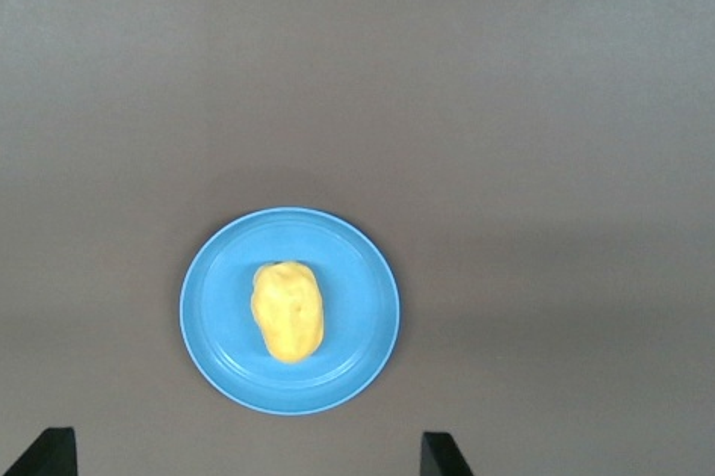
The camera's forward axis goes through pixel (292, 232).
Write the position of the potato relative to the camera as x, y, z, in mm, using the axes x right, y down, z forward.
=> (-3, 67, 493)
